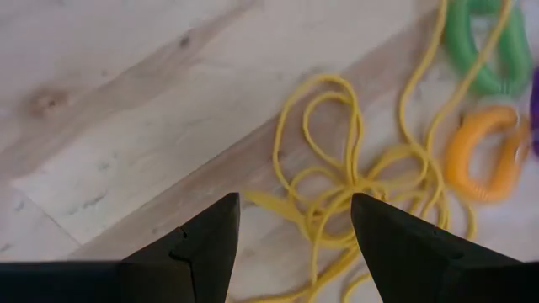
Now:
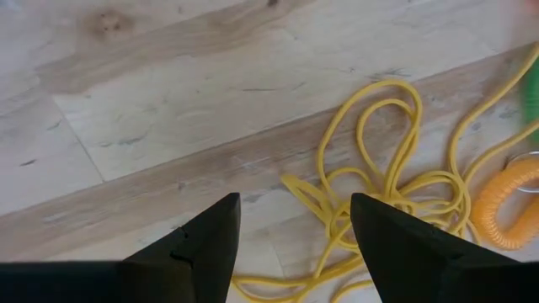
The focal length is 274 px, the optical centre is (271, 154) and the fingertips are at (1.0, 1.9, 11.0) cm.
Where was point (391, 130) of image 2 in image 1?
[335, 122]
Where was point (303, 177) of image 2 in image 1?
[268, 189]
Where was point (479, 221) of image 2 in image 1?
[457, 182]
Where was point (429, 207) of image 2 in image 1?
[400, 183]
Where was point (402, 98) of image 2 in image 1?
[335, 90]
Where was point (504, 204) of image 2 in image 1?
[473, 159]
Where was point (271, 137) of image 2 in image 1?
[224, 161]
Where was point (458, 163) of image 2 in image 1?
[414, 133]
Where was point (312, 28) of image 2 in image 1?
[229, 52]
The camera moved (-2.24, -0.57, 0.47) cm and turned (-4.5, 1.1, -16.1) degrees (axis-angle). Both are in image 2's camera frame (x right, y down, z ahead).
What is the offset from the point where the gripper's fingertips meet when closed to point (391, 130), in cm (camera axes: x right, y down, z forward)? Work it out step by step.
Match in image 1: (335, 122)
Lens distortion: small
Without the rotation = (335, 122) rotated by (4.5, -1.1, 16.1) degrees = (340, 119)
Parallax in x = 340 - 391 = -51 px
Pixels from centre = 340 - 271 = 69 px
Depth = (focal length * move right - pixels from centre * move ahead) / parallax = (274 * (-2.24) - 69 * 0.47) / (-51) = (-613.76 - 32.43) / (-51) = -646.19 / (-51) = 12.7 cm
Right of the camera = (x - centre x) * depth / focal length = (391 - 271) * 12.7 / 274 = 5.6 cm
Down from the camera = (y - centre y) * depth / focal length = (130 - 154) * 12.7 / 274 = -1.1 cm
Offset = (right, down, depth) - fingertips = (5.6, -1.1, 12.7) - (1.0, 1.9, 11.0) = (4.6, -3.0, 1.7) cm
Would closing now pinch that exact spot? no
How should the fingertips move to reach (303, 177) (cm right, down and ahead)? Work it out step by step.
Match in image 1: (268, 189)
Lens distortion: small
Without the rotation = (268, 189) rotated by (4.5, -1.1, 16.1) degrees = (256, 165)
Parallax in x = 256 - 303 = -47 px
Pixels from centre = 256 - 271 = -15 px
Depth = (focal length * move right - pixels from centre * move ahead) / parallax = (274 * (-2.24) - (-15) * 0.47) / (-47) = (-613.76 - (-7.05)) / (-47) = -606.71 / (-47) = 12.9 cm
Right of the camera = (x - centre x) * depth / focal length = (303 - 271) * 12.9 / 274 = 1.5 cm
Down from the camera = (y - centre y) * depth / focal length = (177 - 154) * 12.9 / 274 = 1.1 cm
Offset = (right, down, depth) - fingertips = (1.5, 1.1, 12.9) - (1.0, 1.9, 11.0) = (0.5, -0.8, 1.9) cm
Would closing now pinch that exact spot? no
